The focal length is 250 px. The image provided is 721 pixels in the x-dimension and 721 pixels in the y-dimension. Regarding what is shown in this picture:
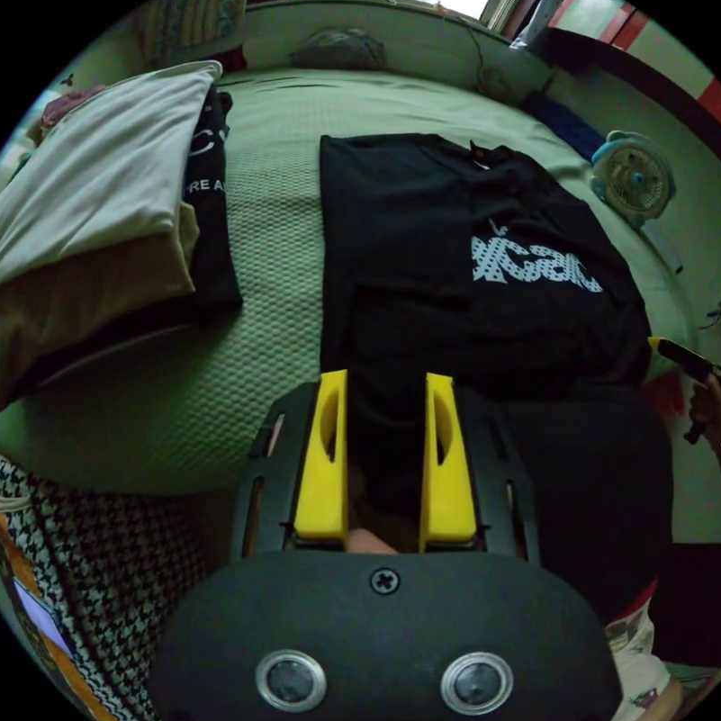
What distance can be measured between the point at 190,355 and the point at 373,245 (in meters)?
0.230

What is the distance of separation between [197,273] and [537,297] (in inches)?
15.51

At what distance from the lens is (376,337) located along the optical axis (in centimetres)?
25.3

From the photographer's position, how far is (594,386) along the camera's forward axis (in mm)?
274

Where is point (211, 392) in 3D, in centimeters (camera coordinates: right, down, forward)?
(-14.5, 2.7, 22.3)

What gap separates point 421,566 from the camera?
4.3cm

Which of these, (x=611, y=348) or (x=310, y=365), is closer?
(x=310, y=365)

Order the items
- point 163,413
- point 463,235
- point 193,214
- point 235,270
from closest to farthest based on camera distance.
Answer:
point 193,214 → point 163,413 → point 235,270 → point 463,235

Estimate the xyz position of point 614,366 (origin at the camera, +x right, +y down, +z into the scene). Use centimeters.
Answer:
(42.0, -0.4, 28.7)

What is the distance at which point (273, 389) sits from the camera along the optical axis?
0.233 meters

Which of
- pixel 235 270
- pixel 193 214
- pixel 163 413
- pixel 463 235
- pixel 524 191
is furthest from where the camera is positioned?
pixel 524 191

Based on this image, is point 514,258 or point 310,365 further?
point 514,258

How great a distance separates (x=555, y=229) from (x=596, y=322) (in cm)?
20.0

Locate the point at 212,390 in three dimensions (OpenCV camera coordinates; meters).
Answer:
(-0.144, 0.025, 0.223)

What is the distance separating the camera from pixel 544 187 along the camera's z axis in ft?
1.291

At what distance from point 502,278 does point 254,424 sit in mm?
336

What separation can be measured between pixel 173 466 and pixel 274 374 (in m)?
0.156

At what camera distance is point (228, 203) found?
0.281 meters

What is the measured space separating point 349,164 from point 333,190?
7.9cm

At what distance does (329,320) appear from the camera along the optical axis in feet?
0.825

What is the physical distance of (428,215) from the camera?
1.026 feet

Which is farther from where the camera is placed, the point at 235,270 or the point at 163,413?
the point at 235,270

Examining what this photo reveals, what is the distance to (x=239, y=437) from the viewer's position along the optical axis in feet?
0.738
